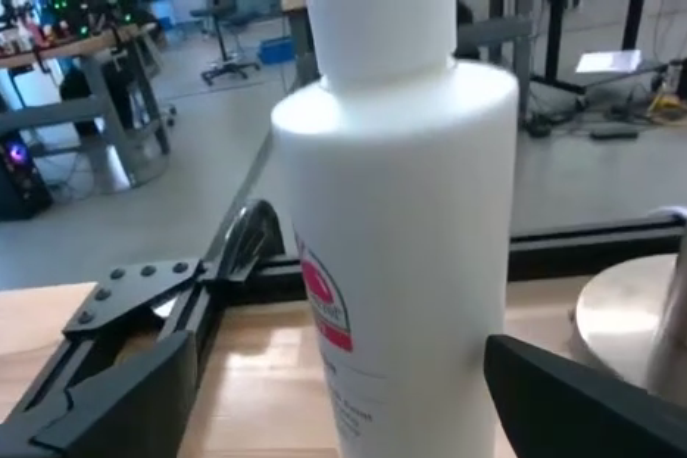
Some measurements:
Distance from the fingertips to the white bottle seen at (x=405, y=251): 3.2 cm.
